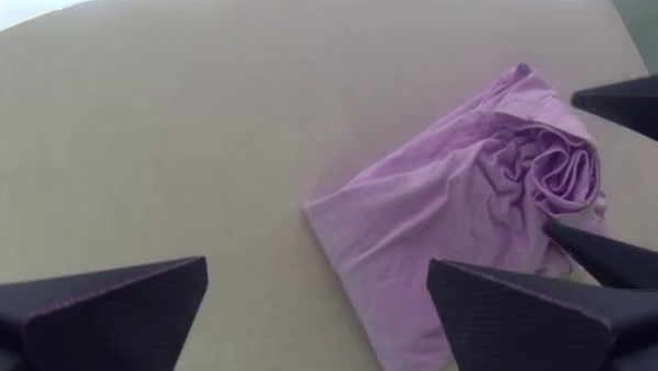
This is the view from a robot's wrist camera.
How far back from the lens is the shirt at (408, 231) (centimeters)? A rough figure will do. Write numbers in words.
Twenty-six centimetres
How far back from the lens is point (9, 126) (centimeters)? A rough figure will do. Write numbers in words.
Twenty-one centimetres
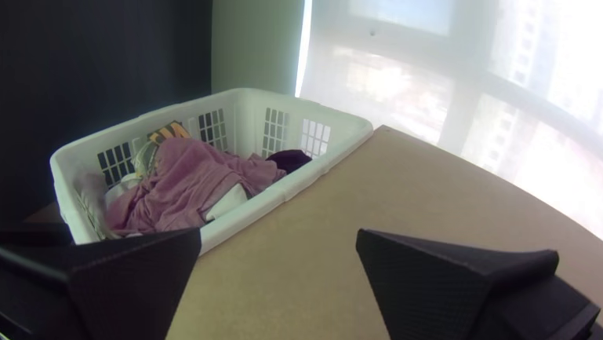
How far back from the lens is the close basket at (285, 195) (centimeters)? A rough figure will do. Write numbers in words.
Thirty-two centimetres
How far back from the lens is point (428, 320) (centimeters)? A rough figure will do. Write numbers in words.
Six centimetres
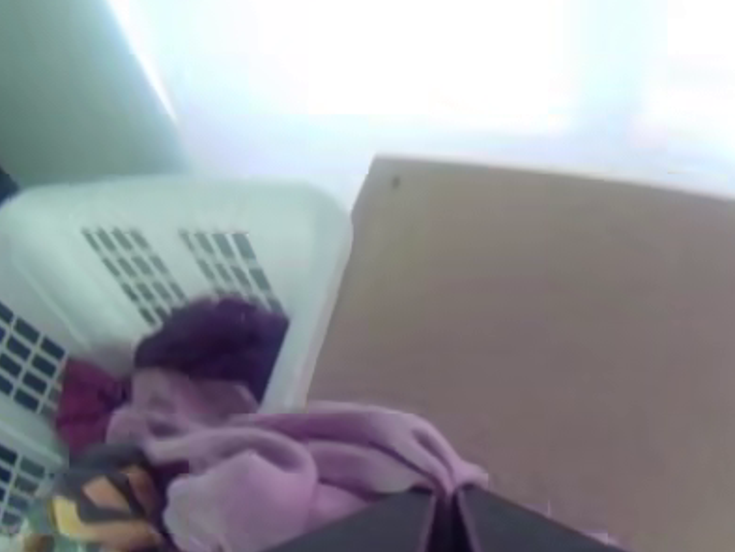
How far back from the lens is point (73, 309) (centimeters)? A rough figure will do. Write numbers in words.
Sixty-six centimetres
How far back from the lens is point (374, 541) (centimeters)? A rough figure will do. Write numbers in words.
Seven centimetres
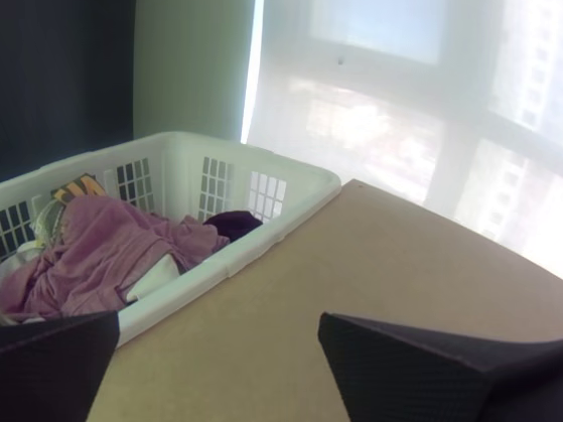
How far back from the lens is the partly hidden dark cloth at (233, 224) (centimeters)? A rough figure will do. Write numbers in words.
Sixty-three centimetres
How far back from the lens is the bunched pink cloth at (102, 247) (centimeters)? A rough figure will do. Write numbers in words.
Thirty-seven centimetres
